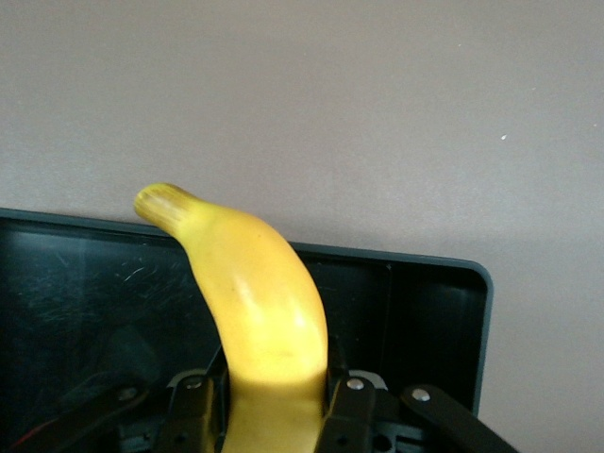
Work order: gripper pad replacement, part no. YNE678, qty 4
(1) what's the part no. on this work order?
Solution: YNE678
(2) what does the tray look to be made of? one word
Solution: Plastic
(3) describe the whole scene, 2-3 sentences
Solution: A black gripper is holding a yellow banana with its stem end pointing up and to the left. Behind it is a black tray with rounded corners and some scuffs on its inside. The tray sits on a plain greyish surface with a few tiny pale specks.
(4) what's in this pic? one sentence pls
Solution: A yellow banana held between the black jaws of a gripper, above a black tray on a grey surface.
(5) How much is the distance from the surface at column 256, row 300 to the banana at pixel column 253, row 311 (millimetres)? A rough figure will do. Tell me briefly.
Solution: Best guess: 4 millimetres.
